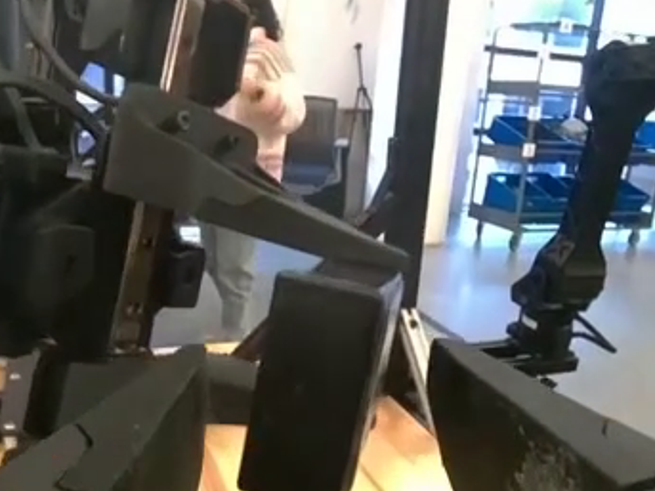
Estimate how far from the lens the black rectangular block at (314, 388) is. Use centimeters. No need to be exact. Leave out the unit.

11

